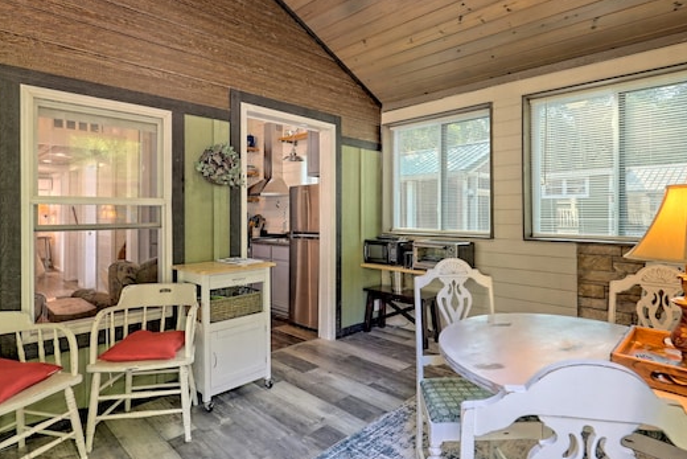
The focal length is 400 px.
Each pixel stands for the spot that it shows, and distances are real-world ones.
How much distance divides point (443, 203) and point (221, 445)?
9.87 feet

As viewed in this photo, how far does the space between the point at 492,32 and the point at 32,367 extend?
3816mm

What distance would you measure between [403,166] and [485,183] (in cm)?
106

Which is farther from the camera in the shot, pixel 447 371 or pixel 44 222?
pixel 447 371

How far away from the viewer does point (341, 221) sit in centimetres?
429

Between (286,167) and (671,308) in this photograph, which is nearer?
(671,308)

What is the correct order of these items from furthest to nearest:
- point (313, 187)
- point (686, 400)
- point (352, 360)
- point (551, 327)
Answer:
1. point (313, 187)
2. point (352, 360)
3. point (551, 327)
4. point (686, 400)

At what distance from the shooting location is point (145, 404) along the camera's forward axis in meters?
2.90

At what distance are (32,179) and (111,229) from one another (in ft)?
1.80

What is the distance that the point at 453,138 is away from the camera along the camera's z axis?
4.18 m

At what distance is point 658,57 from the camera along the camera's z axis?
2.84 meters

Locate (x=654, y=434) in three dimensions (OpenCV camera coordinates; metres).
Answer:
(1.20, 0.79, 1.57)

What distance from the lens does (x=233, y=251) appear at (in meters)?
3.40

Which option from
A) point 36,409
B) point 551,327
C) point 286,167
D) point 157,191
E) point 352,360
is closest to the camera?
point 551,327

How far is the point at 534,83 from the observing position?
3.46m

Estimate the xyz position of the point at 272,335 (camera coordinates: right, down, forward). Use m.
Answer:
(-0.76, 1.13, 4.42)

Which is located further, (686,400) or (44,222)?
(44,222)

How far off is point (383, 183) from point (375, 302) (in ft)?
4.60

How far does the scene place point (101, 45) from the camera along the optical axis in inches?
103

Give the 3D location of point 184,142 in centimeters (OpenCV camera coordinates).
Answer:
(-121, -67, 306)

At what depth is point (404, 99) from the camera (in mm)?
4459

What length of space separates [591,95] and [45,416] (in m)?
4.41

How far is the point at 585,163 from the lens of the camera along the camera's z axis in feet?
10.7
